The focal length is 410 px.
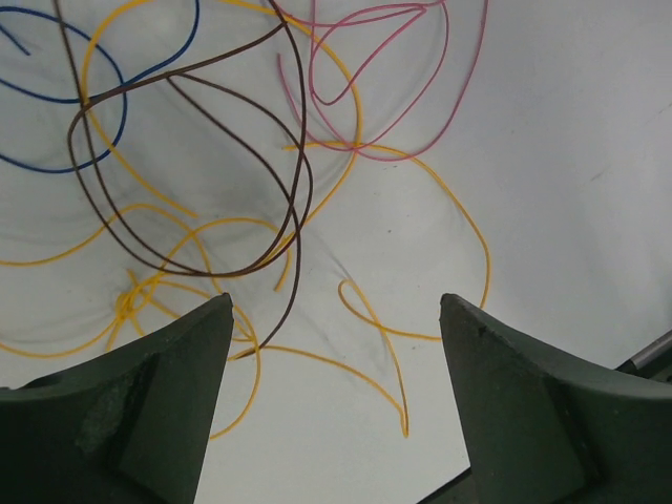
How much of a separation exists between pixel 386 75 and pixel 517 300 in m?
0.175

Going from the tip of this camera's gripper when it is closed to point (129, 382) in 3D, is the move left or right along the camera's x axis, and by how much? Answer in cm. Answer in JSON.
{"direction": "left", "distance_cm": 3.9}

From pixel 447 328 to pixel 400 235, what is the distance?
0.361 ft

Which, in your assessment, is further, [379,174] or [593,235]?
[593,235]

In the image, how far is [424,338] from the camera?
28.1cm

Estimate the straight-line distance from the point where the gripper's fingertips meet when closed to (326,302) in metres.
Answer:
0.107

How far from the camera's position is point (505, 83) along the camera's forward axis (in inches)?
9.04

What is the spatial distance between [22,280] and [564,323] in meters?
0.347

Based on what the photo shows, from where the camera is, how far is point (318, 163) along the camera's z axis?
0.737 ft

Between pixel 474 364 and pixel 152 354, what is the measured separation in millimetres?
84

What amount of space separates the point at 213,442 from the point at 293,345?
90mm

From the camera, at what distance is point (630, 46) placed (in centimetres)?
23.7

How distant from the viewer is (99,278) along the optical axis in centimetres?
22.3

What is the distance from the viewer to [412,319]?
27.3 centimetres

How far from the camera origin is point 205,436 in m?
0.123

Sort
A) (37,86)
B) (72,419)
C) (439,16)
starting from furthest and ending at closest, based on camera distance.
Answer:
(439,16), (37,86), (72,419)

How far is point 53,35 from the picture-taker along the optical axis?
182 mm

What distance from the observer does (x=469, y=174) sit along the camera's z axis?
245 mm

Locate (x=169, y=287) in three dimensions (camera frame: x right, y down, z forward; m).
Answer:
(-0.097, 0.018, 0.233)

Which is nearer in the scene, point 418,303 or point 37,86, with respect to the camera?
point 37,86

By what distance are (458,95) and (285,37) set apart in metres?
0.098

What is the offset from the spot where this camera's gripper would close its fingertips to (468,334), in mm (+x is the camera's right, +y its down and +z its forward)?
(40, 6, -29)

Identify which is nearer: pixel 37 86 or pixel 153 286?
pixel 37 86

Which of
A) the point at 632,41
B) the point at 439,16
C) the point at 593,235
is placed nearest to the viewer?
the point at 439,16

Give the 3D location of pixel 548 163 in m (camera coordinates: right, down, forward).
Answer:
(0.130, -0.057, 0.253)

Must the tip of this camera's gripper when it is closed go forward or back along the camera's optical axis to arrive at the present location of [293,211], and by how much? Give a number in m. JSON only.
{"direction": "forward", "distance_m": 0.079}

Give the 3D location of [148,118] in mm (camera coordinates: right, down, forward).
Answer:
(-94, -67, 201)
